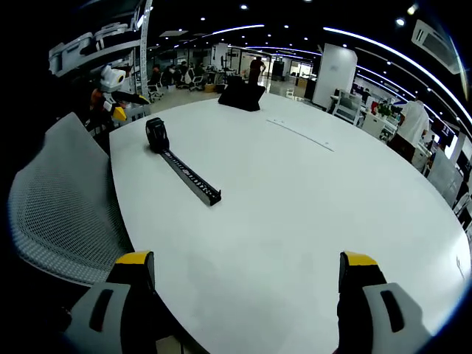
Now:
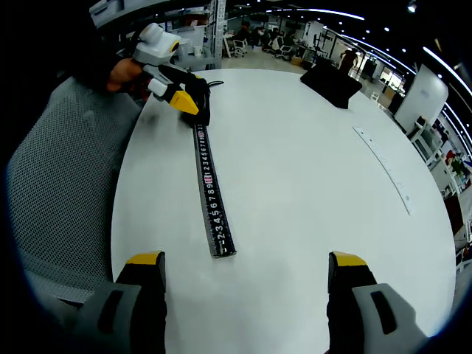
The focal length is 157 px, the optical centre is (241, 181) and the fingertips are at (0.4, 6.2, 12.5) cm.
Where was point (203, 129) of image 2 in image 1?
[168, 151]
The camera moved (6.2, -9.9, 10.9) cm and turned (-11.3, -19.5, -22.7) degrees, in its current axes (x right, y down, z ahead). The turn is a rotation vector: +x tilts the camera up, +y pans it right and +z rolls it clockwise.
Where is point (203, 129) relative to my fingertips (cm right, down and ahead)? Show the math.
Match in image 1: (168, 151)
Lens distortion: too large to triangulate
Depth ≈ 26.5 cm
Right of the camera ≈ -6.8 cm
Down from the camera ≈ -9.3 cm
From the fingertips = (right, down, depth) − fingertips = (-6.8, -9.3, 26.5) − (0.4, 6.2, 12.5) = (-7.2, -15.5, 14.0) cm
Would the fingertips close on that exact spot? no
